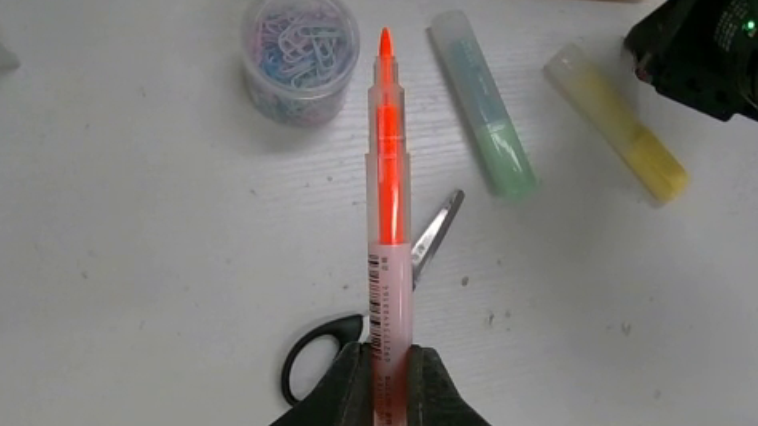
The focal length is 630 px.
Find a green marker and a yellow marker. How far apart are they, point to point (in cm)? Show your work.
Green marker: pixel (485, 106), depth ~ 37.1 cm
Yellow marker: pixel (614, 120), depth ~ 39.0 cm
Difference in the image plane ~ 8.3 cm
Depth difference = 39.0 - 37.1 = 1.9 cm
Total distance = sqrt(difference in the image plane**2 + depth difference**2) = sqrt(8.3**2 + 1.9**2) = 8.5 cm
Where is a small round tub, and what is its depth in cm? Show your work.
Location: (298, 32)
Edges: (243, 54), (359, 54)
Span in pixels = 359 - 243 = 116 px
True span ~ 5.7 cm
Depth = focal length * true span / span in pixels = 630 * 5.7 / 116 = 31.0 cm
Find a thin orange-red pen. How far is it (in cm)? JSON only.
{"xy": [386, 170], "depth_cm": 13.4}
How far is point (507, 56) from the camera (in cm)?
38.9
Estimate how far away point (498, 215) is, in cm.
37.9
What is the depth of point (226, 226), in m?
0.34
